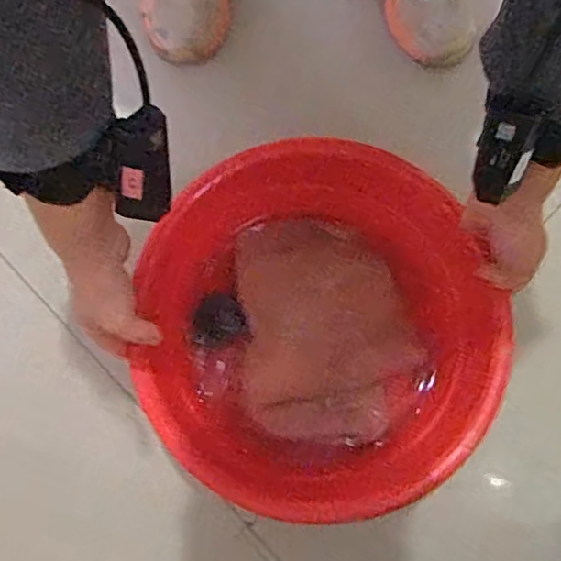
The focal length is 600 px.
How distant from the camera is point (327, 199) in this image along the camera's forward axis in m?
0.638

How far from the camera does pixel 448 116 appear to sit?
0.755 m

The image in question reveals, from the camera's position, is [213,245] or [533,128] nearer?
[533,128]

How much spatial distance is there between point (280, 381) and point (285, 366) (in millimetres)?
17

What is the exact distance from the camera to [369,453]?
60.2cm

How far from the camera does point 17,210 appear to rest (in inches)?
32.53

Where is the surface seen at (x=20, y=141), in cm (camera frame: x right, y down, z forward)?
(-14.1, -7.5, 32.3)

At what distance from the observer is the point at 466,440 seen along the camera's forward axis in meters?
0.524

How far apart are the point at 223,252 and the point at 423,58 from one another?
0.350 m

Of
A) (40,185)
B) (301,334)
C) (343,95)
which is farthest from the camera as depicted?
(343,95)

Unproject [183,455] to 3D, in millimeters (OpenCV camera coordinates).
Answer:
(-84, 152, 520)

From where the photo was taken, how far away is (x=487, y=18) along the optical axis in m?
0.698

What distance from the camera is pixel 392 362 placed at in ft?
2.063

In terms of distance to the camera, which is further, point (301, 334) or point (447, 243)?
point (301, 334)

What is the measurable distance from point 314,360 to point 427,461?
0.163 metres

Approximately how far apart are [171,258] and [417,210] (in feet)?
0.834

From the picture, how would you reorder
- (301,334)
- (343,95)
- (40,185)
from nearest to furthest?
(40,185) → (301,334) → (343,95)

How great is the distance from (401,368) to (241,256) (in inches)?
8.18

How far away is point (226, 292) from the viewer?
2.107 ft

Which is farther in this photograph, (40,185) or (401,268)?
(401,268)

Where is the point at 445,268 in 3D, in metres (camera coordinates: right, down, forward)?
(0.165, -0.012, 0.595)

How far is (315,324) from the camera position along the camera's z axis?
2.132ft

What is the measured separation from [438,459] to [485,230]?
0.673 ft
